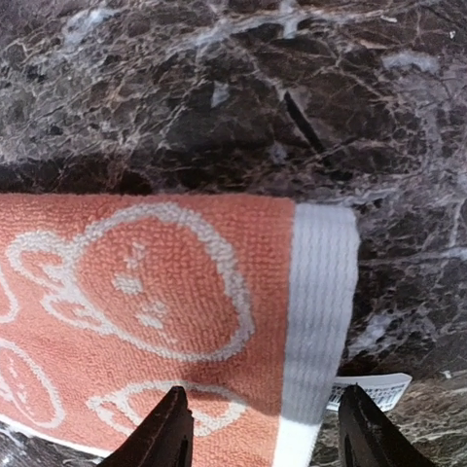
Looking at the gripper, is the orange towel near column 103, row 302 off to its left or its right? left
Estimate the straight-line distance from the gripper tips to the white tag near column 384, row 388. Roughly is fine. approximately 0.04m
